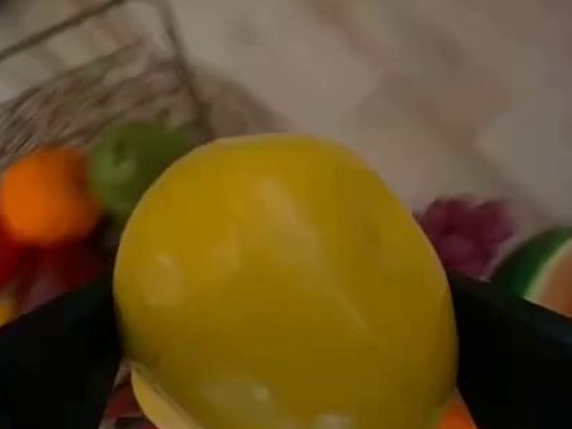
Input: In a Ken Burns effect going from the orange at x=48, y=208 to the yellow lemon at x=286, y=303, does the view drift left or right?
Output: Right.
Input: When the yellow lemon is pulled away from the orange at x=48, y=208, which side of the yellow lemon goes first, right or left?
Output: Right.
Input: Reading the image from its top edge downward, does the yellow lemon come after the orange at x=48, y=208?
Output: Yes.
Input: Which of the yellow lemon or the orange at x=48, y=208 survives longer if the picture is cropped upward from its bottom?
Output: The orange.
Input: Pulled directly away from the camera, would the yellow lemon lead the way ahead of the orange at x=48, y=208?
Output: No.
